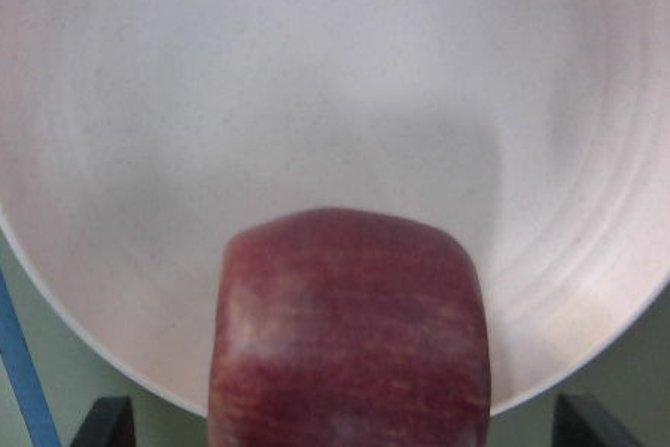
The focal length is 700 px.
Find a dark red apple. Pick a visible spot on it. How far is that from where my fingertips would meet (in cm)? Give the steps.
Where the fingertips would meet: pixel (342, 411), depth ≈ 15.9 cm
Dark red apple: pixel (347, 407), depth ≈ 14.7 cm
Forward = object depth - fingertip depth = 14.7 - 15.9 = -1.2 cm
Right of the fingertips ≈ 0.0 cm
Down from the fingertips ≈ -0.4 cm
Total distance = √(forward² + right² + down²) = √((-1.2)² + 0.0² + (-0.4)²) = 1.3 cm
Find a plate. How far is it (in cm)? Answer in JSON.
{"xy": [512, 69], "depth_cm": 19.4}
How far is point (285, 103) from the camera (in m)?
0.196
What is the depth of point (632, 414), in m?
0.244
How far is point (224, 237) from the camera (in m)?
0.210
